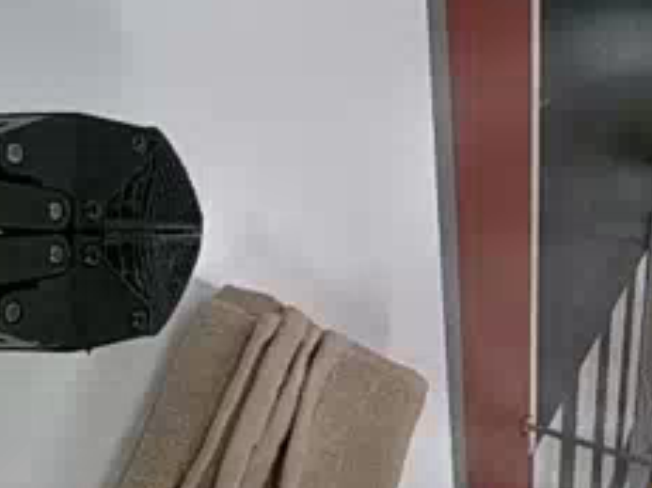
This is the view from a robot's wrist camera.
Q1. what is distance of the spot at (529, 368) to the camera
A1. 3.41 m

Q2. The spot at (125, 63) vs the spot at (495, 317): is the first one nearer the camera? Write 1 for yes and 0 for no.
A2. 1

Q3. depth from camera for the spot at (478, 156)
A3. 2.46 m

